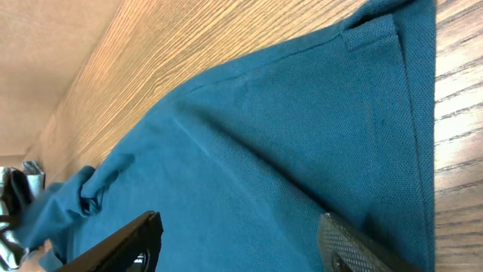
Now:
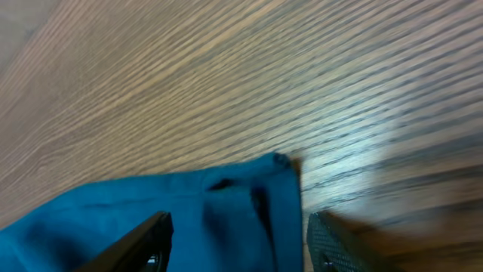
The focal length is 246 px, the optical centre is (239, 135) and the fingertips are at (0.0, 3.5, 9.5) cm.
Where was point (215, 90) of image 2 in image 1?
out of view
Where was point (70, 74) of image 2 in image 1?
[173, 7]
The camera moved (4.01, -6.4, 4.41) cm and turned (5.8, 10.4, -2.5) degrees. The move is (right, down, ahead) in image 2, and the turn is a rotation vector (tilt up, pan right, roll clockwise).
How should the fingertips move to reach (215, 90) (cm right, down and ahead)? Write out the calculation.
Match in image 1: out of view, so can't triangulate
Depth ≈ 13.6 cm
Right of the camera = (x - centre x) · depth / focal length = (215 - 239) · 13.6 / 246 = -1.3 cm
Down from the camera = (y - centre y) · depth / focal length = (90 - 135) · 13.6 / 246 = -2.5 cm
Offset = (right, down, depth) - fingertips = (-1.3, -2.5, 13.6) - (0.0, 3.5, 9.5) = (-1.3, -6.0, 4.1) cm
Between the fingers? no
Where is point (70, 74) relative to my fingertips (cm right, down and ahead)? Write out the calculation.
Match in image 1: (173, 7)
Lens distortion: small
Corrected for the turn = (173, 7) rotated by (-5.8, -10.4, 2.5) degrees = (132, 26)
Disparity in x = 132 - 70 = 62 px
Pixels from centre = 132 - 239 = -107 px
Depth = (focal length · move right - pixels from centre · move ahead) / disparity = (246 · 4.01 - (-107) · 4.41) / 62 = (986.46 - (-471.87)) / 62 = 1458.33 / 62 = 23.5 cm
Right of the camera ≈ -16.4 cm
Down from the camera ≈ -5.9 cm
Offset = (right, down, depth) - fingertips = (-16.4, -5.9, 23.5) - (0.0, 3.5, 9.5) = (-16.4, -9.4, 14.0) cm
Between the fingers? no
